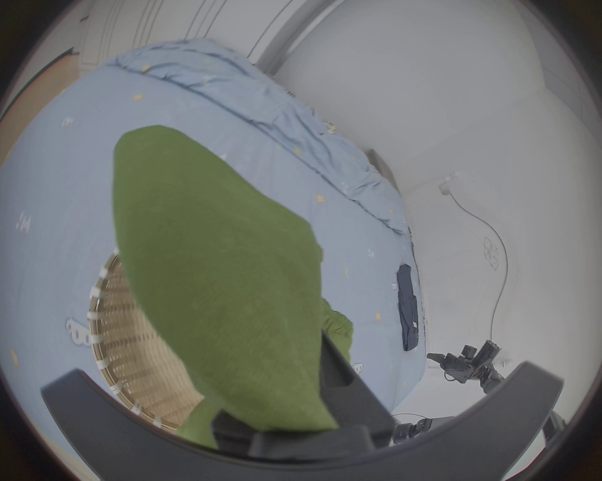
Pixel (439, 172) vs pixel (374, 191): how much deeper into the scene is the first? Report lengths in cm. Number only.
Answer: 37.5
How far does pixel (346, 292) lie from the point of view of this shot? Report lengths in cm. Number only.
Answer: 44.6
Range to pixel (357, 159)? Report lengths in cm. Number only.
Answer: 72.2
